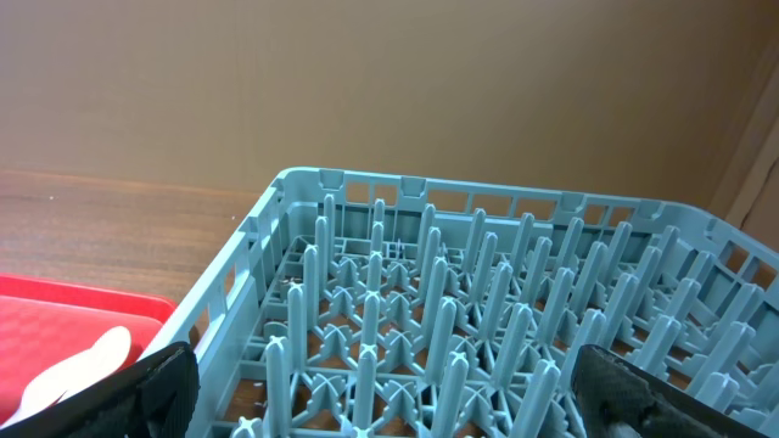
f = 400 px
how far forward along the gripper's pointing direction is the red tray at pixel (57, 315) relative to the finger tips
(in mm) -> about 202 mm
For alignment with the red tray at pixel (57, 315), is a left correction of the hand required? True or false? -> true
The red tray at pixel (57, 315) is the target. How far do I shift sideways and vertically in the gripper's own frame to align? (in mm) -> left 289 mm, down 149 mm
